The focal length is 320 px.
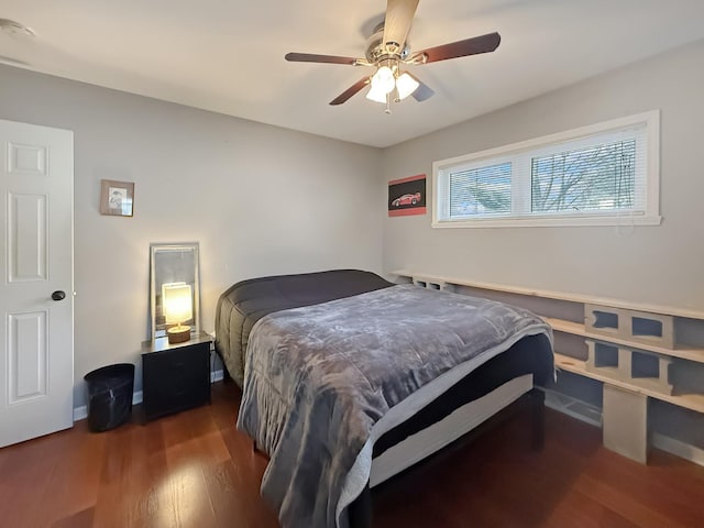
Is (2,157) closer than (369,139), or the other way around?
(2,157)

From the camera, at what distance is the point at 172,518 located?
1542 mm

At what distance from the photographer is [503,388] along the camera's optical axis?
1881 millimetres

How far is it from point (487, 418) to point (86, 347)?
283cm

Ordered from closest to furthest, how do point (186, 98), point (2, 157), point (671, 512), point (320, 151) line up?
1. point (671, 512)
2. point (2, 157)
3. point (186, 98)
4. point (320, 151)

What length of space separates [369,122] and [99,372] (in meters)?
3.13

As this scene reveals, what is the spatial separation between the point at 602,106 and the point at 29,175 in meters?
3.88

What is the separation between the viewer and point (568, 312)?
8.18 ft

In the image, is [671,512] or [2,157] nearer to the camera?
[671,512]

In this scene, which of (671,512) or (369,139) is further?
(369,139)

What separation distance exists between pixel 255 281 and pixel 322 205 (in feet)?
3.99

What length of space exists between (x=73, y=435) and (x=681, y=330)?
402cm

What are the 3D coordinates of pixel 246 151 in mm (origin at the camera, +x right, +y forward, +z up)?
(-1010, 3082, 1084)

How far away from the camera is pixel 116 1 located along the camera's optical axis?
5.06 ft

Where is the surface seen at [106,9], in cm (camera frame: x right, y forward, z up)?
(-122, 159, 127)

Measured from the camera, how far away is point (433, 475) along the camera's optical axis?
72.8 inches

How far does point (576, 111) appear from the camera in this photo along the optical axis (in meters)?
2.37

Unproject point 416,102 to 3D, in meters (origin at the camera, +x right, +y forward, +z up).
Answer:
(0.54, 2.71, 1.36)

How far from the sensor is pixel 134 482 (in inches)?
69.7

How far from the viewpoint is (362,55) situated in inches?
79.3

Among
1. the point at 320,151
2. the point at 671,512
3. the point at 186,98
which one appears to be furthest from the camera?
the point at 320,151

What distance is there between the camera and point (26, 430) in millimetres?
2109

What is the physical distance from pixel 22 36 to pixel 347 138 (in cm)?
259
